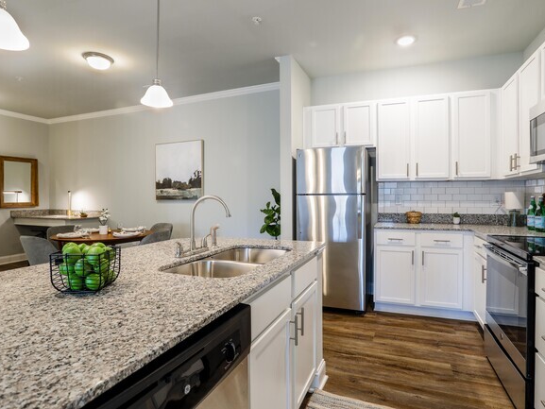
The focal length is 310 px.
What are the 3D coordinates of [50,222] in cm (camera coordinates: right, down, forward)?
(-368, 30, 532)

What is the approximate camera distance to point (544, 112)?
6.38ft

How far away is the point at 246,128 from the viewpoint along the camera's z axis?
175 inches

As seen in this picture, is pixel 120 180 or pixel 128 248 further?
pixel 120 180

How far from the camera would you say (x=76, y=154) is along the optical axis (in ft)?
19.5

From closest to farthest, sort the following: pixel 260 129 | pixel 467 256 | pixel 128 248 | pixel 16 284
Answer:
pixel 16 284 < pixel 128 248 < pixel 467 256 < pixel 260 129

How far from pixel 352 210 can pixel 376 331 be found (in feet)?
3.79

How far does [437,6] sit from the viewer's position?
246cm

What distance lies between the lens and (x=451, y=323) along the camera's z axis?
2917mm

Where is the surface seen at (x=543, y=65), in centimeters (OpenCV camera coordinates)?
(195, -100, 217)

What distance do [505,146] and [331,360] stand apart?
2.48 meters

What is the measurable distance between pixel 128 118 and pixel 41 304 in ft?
16.8

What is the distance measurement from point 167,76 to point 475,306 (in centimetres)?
426

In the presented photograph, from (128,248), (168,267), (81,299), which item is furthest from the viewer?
(128,248)

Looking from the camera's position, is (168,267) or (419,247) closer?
(168,267)

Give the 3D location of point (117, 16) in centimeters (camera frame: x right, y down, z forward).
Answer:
(-132, -161, 272)

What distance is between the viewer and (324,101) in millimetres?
3951

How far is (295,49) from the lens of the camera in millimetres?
3232

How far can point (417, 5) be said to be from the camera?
2.46 metres

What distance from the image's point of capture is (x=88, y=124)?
5.79 m

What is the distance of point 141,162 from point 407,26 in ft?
14.2

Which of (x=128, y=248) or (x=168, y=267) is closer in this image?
(x=168, y=267)

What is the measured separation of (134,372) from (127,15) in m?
3.01
